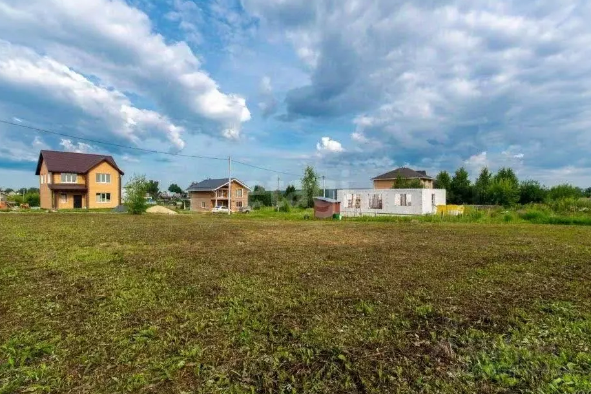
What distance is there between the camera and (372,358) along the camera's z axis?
240 cm

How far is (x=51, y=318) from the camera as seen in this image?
131 inches

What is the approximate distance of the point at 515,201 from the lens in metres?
32.9

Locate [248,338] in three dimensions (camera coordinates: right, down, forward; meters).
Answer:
(-0.42, 1.25, 2.78)

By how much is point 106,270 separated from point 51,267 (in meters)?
1.09

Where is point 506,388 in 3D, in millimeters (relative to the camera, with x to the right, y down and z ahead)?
(1338, 1217, 1995)

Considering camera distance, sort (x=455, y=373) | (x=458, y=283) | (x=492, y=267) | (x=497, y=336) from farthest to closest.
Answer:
1. (x=492, y=267)
2. (x=458, y=283)
3. (x=497, y=336)
4. (x=455, y=373)

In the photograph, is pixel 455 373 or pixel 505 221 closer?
pixel 455 373

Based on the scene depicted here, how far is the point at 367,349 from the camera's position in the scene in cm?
255

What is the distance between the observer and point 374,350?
99.5 inches

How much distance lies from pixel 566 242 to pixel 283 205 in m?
23.2

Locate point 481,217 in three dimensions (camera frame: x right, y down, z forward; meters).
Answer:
(10.62, 1.21, 17.85)

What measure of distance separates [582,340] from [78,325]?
4540 mm

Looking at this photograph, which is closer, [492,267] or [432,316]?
[432,316]

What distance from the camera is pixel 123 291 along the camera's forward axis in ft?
13.9

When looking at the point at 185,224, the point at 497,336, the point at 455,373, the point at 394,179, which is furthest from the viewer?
the point at 394,179

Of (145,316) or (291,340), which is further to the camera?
(145,316)

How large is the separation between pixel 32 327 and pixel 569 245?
10557 millimetres

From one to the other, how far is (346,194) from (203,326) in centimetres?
2436

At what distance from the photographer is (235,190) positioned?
46431 mm

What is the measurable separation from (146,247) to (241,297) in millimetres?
5319

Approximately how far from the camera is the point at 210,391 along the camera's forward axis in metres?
2.07

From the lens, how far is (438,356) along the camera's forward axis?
241 centimetres
